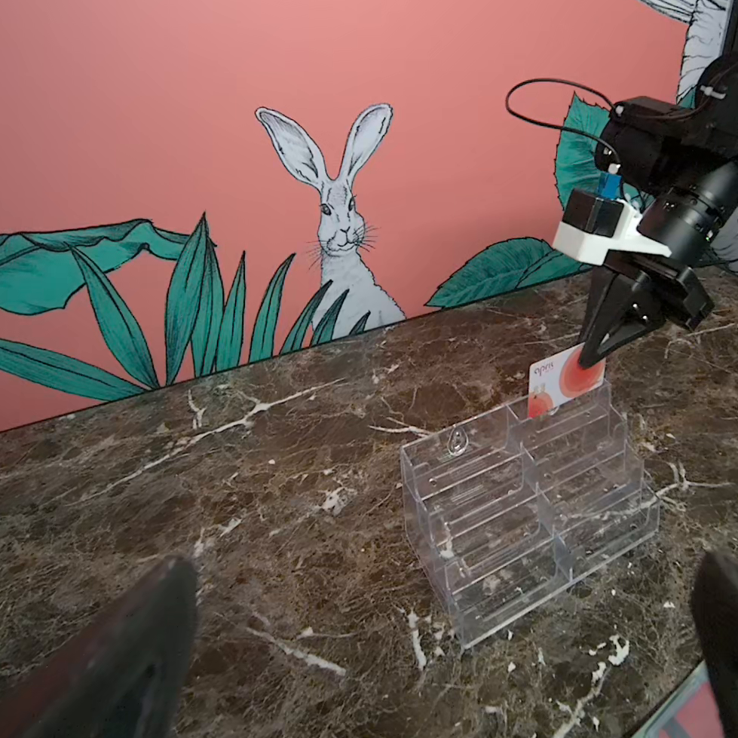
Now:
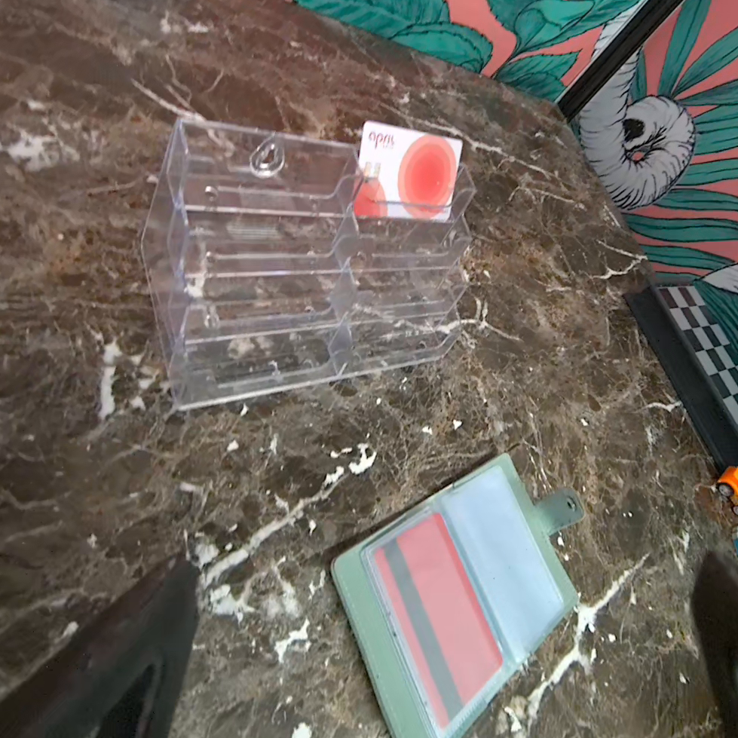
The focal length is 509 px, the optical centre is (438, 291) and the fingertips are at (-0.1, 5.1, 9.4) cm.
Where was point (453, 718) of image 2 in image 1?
out of view
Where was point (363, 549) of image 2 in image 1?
[646, 733]
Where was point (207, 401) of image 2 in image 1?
[482, 635]
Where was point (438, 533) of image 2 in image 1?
[712, 704]
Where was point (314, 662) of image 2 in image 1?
out of view
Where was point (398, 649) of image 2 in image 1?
out of view
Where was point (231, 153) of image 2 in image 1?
[435, 448]
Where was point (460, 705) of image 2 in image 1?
out of view
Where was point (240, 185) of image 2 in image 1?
[449, 467]
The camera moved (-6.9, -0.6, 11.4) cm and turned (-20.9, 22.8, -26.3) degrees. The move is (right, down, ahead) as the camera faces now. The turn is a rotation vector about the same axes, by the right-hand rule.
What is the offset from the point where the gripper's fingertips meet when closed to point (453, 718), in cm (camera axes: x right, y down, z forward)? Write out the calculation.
Match in image 1: out of view, so can't triangulate
Depth by eye ~ 26.2 cm
Right of the camera ~ 0.8 cm
Down from the camera ~ 20.6 cm
Offset = (right, down, depth) - fingertips = (0.8, 20.6, 26.2) - (-0.1, 5.1, 9.4) = (0.9, 15.5, 16.8) cm
Would closing now pinch that exact spot? no
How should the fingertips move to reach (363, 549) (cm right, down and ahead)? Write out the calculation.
Match in image 1: (646, 733)
Lens distortion: small, but non-square pixels can throw off triangulation
Depth by eye ~ 28.0 cm
Right of the camera ~ -4.1 cm
Down from the camera ~ 13.3 cm
Offset = (right, down, depth) - fingertips = (-4.1, 13.3, 28.0) - (-0.1, 5.1, 9.4) = (-4.0, 8.2, 18.6) cm
Would closing now pinch that exact spot? no
